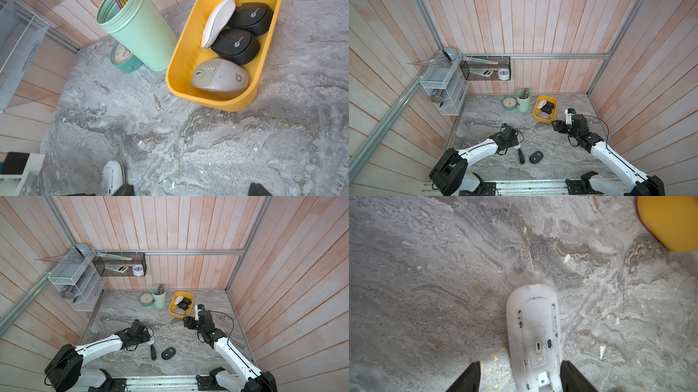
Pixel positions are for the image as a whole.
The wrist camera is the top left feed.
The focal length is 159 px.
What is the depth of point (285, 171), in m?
0.22
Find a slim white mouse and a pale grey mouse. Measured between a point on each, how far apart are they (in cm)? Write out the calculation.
Slim white mouse: pixel (216, 22), depth: about 31.3 cm
Pale grey mouse: pixel (220, 77), depth: about 27.0 cm
Difference across the image: about 10.7 cm
Depth difference = 31.3 - 27.0 = 4.3 cm
Total distance = sqrt(difference across the image^2 + depth difference^2) = sqrt(10.7^2 + 4.3^2) = 11.5 cm
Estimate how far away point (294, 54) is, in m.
0.27
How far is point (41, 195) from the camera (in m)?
0.45
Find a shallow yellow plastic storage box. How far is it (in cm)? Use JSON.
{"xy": [235, 106], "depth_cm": 23.6}
